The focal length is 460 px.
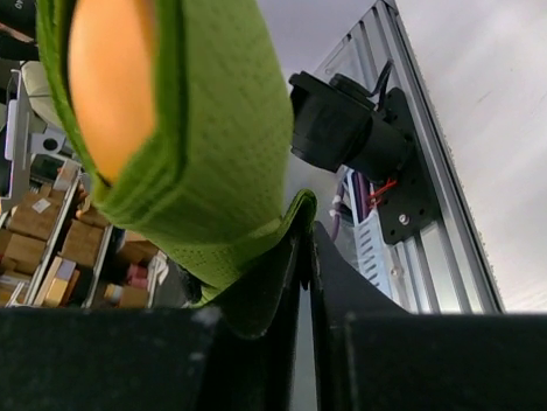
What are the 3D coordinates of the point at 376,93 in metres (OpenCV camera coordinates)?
(0.130, -0.141, 0.565)

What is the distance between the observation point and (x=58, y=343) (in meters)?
0.034

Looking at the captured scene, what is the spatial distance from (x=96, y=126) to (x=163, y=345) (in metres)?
0.042

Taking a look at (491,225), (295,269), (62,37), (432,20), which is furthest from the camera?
(432,20)

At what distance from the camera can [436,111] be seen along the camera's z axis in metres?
0.474

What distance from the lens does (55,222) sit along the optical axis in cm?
411.9

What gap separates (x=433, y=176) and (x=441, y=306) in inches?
5.04

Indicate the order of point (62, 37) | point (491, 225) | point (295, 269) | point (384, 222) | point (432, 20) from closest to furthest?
point (62, 37) < point (295, 269) < point (491, 225) < point (384, 222) < point (432, 20)

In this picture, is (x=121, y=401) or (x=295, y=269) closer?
(x=121, y=401)

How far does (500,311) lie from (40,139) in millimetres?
782

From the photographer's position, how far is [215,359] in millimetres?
37

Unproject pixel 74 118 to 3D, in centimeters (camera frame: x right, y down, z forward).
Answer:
(-3.0, -1.3, 7.0)

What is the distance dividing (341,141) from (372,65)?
0.253 metres

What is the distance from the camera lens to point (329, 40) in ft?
2.425

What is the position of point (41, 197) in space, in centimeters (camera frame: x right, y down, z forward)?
(-203.4, -7.3, 417.4)

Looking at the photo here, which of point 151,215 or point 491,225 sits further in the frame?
point 491,225

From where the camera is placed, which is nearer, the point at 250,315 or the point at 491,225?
the point at 250,315

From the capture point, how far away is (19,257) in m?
3.794

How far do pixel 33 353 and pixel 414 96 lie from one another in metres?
0.531

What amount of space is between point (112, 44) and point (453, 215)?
396 mm

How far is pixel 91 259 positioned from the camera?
13.635 feet

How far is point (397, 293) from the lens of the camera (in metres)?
0.436

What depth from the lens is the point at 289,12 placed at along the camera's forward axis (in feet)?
2.304
